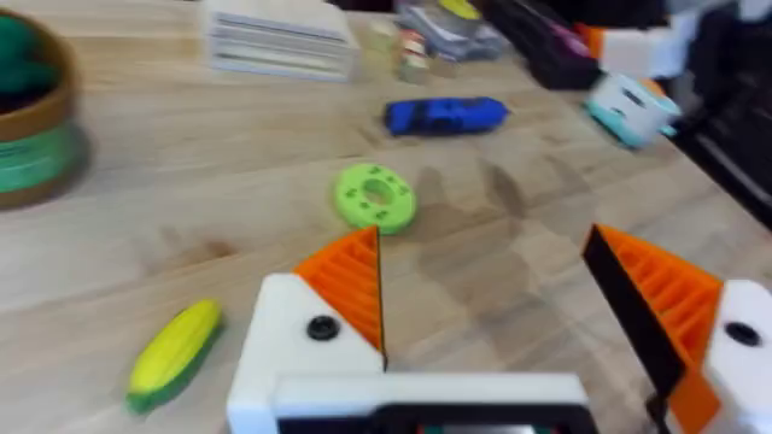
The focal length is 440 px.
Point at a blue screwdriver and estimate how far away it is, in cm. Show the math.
Position in the image: (436, 116)
Opposite edges: (445, 98), (446, 134)
Apparent span = √((446 − 445)² + (134 − 98)²) = 36 px
Physical span ≈ 4.8 cm
Distance from the camera = focal length × physical span / apparent span = 440 × 4.8 / 36 = 58.7 cm
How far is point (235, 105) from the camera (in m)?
0.504
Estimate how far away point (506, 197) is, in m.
0.580
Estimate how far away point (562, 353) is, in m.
0.450
